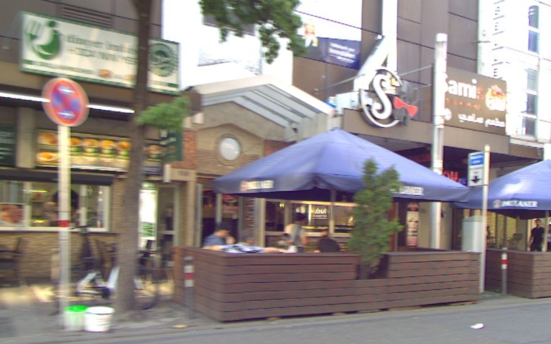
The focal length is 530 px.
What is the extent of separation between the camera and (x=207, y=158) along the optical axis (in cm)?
1349

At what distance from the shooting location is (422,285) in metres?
9.91

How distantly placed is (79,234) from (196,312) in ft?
16.0

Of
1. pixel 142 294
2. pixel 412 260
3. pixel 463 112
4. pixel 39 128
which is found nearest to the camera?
pixel 142 294

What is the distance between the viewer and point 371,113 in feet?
42.7

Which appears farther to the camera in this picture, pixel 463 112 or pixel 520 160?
pixel 520 160

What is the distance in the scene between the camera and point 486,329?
7.49 m

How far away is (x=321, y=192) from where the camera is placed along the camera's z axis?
13923mm

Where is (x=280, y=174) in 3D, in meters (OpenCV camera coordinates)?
(0.08, 0.05, 9.67)

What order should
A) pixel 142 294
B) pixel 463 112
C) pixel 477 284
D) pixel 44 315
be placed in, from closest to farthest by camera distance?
pixel 44 315, pixel 142 294, pixel 477 284, pixel 463 112

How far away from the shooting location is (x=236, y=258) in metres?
7.94

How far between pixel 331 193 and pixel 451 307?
5.33 meters

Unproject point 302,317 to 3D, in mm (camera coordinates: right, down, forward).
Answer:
(413, 2155, 8001)

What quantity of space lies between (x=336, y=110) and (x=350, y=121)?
402mm

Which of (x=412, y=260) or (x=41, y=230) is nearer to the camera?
(x=412, y=260)

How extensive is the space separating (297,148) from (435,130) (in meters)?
4.27

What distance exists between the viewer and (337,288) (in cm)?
887

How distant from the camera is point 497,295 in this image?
11.2 m

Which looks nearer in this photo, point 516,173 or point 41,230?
point 41,230

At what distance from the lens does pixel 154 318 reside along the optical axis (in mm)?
7735

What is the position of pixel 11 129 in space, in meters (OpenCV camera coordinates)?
(-5.32, -0.81, 10.84)

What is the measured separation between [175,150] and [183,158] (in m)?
2.31

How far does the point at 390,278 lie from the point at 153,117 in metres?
4.89
